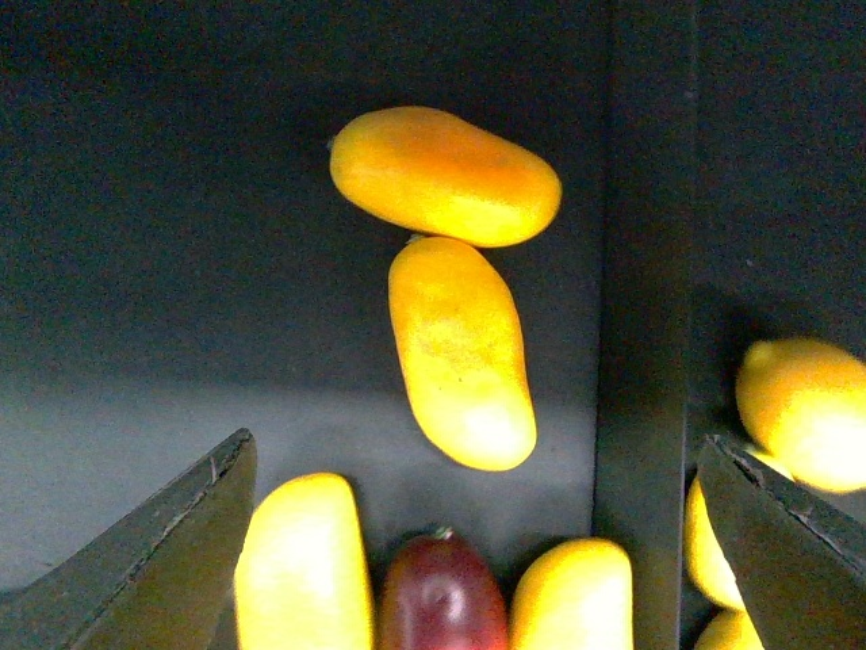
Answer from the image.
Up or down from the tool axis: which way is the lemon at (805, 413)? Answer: It's down.
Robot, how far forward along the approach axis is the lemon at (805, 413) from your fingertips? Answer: Roughly 12.8 centimetres ahead of the tips.
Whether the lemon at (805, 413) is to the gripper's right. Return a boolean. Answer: true
